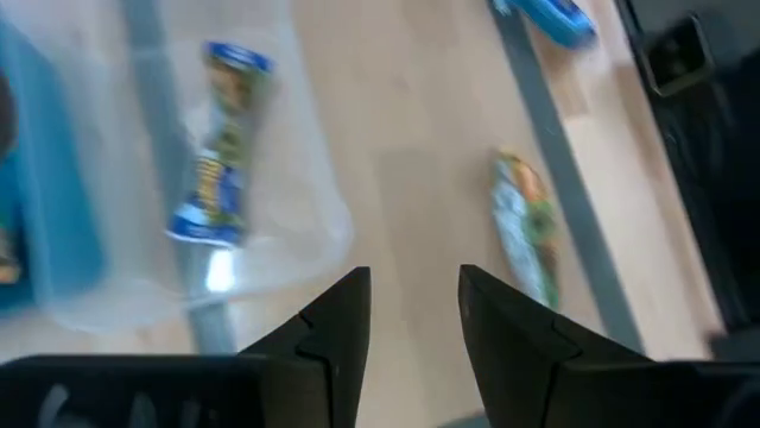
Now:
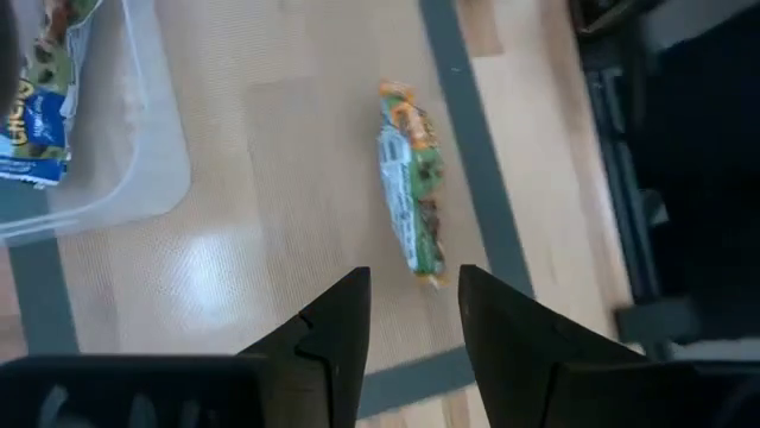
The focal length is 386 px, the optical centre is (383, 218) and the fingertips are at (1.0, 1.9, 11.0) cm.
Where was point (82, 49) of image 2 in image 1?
[249, 129]
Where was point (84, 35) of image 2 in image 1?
[250, 117]
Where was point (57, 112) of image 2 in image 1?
[233, 184]
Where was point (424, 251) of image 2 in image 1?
[547, 292]
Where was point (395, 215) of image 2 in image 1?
[514, 260]
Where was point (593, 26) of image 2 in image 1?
[666, 90]
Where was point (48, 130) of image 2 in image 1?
[227, 200]
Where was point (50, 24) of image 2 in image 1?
[232, 112]
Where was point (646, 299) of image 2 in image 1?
[736, 325]
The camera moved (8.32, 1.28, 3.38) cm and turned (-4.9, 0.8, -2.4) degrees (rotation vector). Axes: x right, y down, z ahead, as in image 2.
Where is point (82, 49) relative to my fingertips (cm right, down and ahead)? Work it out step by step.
Same point in image 1: (249, 129)
Lens distortion: small
With the camera's turn undone = (249, 129) rotated by (4.9, -0.8, 2.4) degrees = (244, 87)
Disparity in x = 244 − 82 = 162 px
Pixels from centre = 244 − 383 = -139 px
Depth = (focal length × move right − pixels from centre × move ahead) / disparity = (386 × 8.32 − (-139) × 3.38) / 162 = (3211.52 − (-469.82)) / 162 = 3681.34 / 162 = 22.7 cm
Right of the camera ≈ -17.9 cm
Down from the camera ≈ -10.1 cm
Offset = (right, down, depth) − fingertips = (-17.9, -10.1, 22.7) − (1.0, 1.9, 11.0) = (-18.9, -12.0, 11.7) cm
Between the fingers? no
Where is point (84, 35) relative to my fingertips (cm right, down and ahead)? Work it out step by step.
Same point in image 1: (250, 117)
Lens distortion: small
With the camera's turn undone = (250, 117) rotated by (4.9, -0.8, 2.4) degrees = (245, 74)
Disparity in x = 245 − 84 = 161 px
Pixels from centre = 245 − 383 = -138 px
Depth = (focal length × move right − pixels from centre × move ahead) / disparity = (386 × 8.32 − (-138) × 3.38) / 161 = (3211.52 − (-466.44)) / 161 = 3677.96 / 161 = 22.8 cm
Right of the camera ≈ -17.9 cm
Down from the camera ≈ -11.0 cm
Offset = (right, down, depth) − fingertips = (-17.9, -11.0, 22.8) − (1.0, 1.9, 11.0) = (-18.9, -12.9, 11.8) cm
Between the fingers? no
